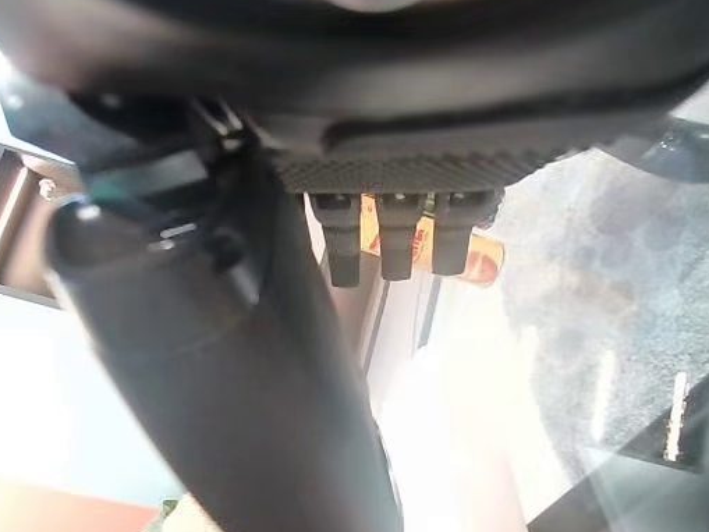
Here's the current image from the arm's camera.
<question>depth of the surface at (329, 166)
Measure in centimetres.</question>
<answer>6.7 cm</answer>
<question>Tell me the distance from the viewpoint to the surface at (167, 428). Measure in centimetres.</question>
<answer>6.3 cm</answer>
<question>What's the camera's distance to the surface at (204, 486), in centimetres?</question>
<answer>7.1 cm</answer>
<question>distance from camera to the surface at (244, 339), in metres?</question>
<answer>0.059 m</answer>
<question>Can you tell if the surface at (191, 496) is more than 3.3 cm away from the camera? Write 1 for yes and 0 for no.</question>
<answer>1</answer>
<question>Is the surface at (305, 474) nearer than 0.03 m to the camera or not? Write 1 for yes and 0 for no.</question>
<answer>0</answer>
